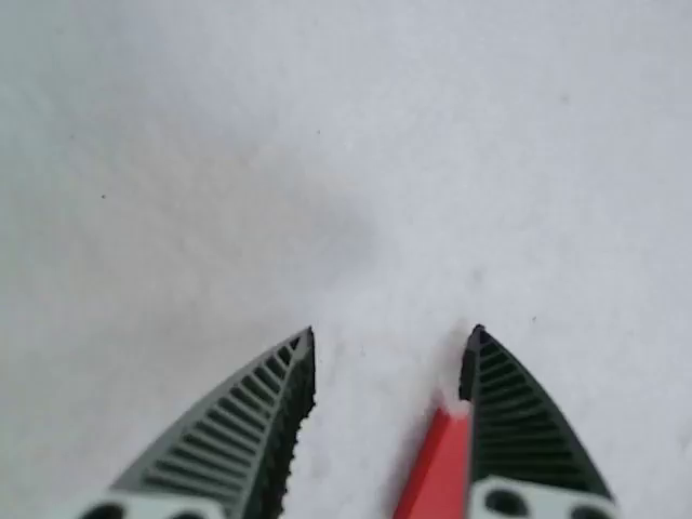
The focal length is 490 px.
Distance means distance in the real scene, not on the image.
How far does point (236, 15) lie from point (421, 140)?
0.07m

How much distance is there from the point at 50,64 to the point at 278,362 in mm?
105

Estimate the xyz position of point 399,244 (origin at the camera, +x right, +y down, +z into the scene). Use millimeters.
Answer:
(18, -5, 160)

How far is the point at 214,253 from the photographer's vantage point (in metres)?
0.14

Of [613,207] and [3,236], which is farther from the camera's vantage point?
[613,207]

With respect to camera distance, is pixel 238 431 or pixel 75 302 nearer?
pixel 238 431

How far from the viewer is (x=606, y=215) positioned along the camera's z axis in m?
0.18

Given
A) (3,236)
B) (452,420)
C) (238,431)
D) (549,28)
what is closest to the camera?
(238,431)

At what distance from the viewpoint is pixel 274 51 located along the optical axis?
0.502 ft

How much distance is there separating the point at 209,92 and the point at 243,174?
2.6cm

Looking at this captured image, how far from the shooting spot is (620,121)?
189 mm

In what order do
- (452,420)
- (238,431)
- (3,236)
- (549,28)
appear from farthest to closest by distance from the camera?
(549,28) → (452,420) → (3,236) → (238,431)

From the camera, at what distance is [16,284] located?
0.13m

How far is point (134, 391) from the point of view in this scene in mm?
135

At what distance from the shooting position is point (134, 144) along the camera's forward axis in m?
0.14

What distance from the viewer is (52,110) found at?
134mm

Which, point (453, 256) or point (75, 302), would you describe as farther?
point (453, 256)

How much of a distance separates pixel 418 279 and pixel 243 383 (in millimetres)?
77

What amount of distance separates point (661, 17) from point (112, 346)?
23.9 cm

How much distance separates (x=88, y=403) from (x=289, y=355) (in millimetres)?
61

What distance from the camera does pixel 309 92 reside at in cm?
15.5

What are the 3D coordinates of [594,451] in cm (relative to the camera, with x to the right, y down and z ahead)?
(8.9, 6.9, 17.5)

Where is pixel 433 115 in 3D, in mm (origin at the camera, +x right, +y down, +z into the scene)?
(30, -49, 167)
